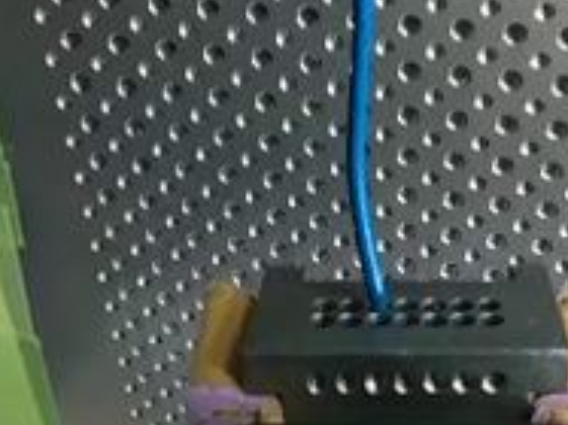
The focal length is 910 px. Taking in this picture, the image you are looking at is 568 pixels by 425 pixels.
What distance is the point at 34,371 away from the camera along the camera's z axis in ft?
1.739

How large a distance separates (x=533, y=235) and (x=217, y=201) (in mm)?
142

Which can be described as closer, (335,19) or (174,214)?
(335,19)

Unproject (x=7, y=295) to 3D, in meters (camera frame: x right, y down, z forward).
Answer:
(-0.141, 0.043, 0.496)

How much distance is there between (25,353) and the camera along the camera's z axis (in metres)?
0.522

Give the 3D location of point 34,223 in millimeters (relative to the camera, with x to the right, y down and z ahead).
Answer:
(-118, 5, 458)

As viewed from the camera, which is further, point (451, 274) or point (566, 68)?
point (451, 274)

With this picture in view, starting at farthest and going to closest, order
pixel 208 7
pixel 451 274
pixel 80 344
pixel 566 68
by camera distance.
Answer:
pixel 80 344 > pixel 451 274 > pixel 208 7 > pixel 566 68

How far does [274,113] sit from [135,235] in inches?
4.14

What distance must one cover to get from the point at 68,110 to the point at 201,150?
0.196 feet

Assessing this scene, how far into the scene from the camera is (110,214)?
441mm

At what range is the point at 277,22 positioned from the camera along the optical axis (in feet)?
1.170

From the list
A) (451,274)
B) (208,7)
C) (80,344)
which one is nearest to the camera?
(208,7)

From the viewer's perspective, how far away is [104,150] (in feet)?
1.376

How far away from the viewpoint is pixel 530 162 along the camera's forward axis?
0.364 m

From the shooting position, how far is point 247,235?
16.85 inches

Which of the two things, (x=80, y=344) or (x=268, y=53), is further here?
(x=80, y=344)

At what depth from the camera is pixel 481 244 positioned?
1.300 ft

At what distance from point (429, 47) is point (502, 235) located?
0.095 m

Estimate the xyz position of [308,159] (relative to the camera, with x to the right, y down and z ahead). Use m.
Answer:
(0.010, -0.023, 0.393)

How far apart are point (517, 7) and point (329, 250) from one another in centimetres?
14.7

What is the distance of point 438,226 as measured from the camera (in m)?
0.396

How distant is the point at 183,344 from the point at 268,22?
7.71 inches
